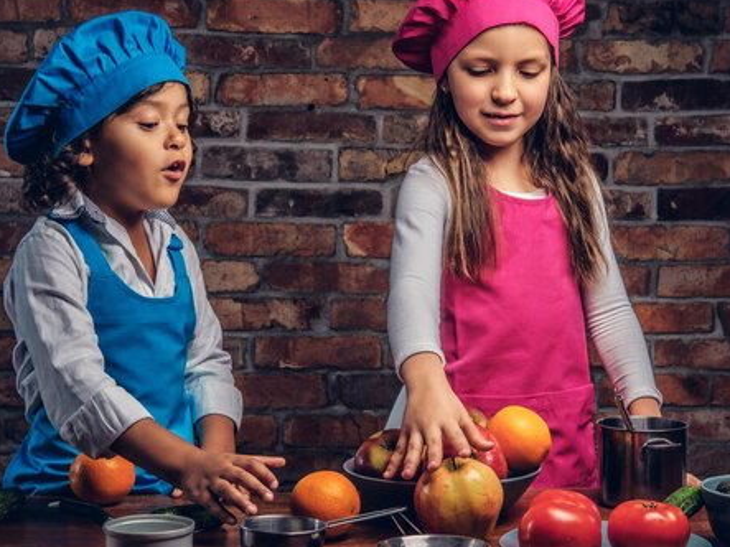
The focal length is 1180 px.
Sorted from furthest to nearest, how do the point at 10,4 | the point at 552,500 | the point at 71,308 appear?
the point at 10,4
the point at 71,308
the point at 552,500

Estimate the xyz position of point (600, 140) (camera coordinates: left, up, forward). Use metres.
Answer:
(-0.52, 0.30, 2.61)

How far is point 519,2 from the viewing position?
1.92 m

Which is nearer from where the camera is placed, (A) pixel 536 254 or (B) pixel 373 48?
(A) pixel 536 254

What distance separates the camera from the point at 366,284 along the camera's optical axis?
8.60ft

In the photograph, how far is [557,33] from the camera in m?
2.01

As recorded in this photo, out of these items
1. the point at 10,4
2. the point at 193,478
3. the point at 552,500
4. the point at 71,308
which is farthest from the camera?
the point at 10,4

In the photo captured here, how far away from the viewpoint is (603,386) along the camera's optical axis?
2.65m

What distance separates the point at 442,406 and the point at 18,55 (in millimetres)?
1478

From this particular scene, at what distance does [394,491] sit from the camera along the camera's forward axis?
1.40 metres

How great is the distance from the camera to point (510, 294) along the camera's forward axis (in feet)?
6.74

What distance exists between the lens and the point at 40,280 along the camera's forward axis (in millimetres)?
1827

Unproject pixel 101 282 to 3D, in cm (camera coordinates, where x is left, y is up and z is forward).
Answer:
(42, -1, 192)

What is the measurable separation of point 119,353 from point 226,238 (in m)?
0.70

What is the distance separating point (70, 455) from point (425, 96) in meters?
1.12

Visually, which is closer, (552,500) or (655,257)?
(552,500)

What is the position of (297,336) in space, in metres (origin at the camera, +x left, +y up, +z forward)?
(0.15, -0.14, 2.63)

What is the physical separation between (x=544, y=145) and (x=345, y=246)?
64 centimetres

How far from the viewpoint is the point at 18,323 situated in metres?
1.85

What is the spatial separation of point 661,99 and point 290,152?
2.73ft

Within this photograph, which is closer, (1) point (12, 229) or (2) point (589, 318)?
(2) point (589, 318)

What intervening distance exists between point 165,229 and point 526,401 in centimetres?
70

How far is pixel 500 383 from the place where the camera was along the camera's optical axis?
80.6 inches
